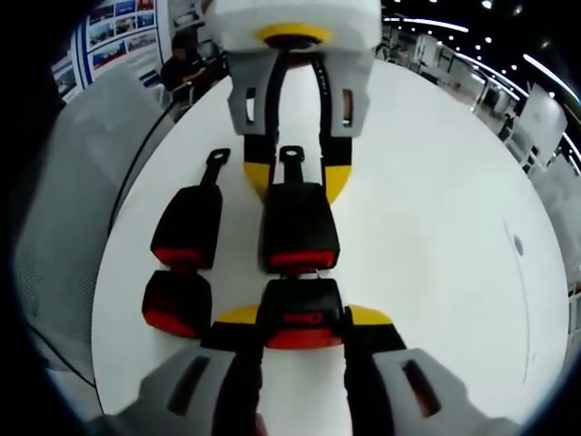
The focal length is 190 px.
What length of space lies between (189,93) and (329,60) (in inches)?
71.22

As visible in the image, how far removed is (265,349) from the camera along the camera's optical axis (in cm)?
11.3

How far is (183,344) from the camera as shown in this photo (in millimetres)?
108

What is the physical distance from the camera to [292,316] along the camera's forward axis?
0.101m

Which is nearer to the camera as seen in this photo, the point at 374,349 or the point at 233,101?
the point at 374,349

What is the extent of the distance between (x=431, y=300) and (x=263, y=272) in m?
0.150

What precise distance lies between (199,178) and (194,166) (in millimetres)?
27

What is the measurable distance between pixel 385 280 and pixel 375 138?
8.38 inches

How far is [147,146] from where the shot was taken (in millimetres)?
238

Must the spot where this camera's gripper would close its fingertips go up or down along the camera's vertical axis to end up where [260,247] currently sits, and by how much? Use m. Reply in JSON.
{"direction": "up", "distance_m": 0.042}

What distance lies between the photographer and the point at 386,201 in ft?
0.613

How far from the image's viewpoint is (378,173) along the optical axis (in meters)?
0.210

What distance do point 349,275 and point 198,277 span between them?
0.114 metres

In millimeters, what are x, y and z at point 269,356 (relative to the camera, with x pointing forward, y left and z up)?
(110, 19, -93)

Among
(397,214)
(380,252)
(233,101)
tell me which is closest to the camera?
(233,101)

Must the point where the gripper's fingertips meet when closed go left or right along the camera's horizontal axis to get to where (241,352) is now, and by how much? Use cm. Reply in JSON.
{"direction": "left", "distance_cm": 2.5}

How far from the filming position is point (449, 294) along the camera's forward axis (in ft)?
0.428

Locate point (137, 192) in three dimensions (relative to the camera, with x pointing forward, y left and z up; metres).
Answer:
(0.191, 0.213, 0.042)

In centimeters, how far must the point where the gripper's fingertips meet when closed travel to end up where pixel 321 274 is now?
3.3

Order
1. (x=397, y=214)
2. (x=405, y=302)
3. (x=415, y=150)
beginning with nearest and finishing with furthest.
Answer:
(x=405, y=302), (x=397, y=214), (x=415, y=150)

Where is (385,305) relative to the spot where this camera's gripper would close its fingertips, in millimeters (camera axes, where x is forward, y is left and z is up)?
(5, -66, -3)

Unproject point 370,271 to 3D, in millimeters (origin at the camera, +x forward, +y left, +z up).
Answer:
(147, -62, -39)

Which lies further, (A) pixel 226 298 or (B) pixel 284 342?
(A) pixel 226 298

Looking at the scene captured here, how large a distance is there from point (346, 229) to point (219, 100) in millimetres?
390

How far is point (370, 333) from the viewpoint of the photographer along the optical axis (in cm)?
7.2

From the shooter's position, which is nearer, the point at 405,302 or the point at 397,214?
the point at 405,302

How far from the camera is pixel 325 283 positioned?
12.0cm
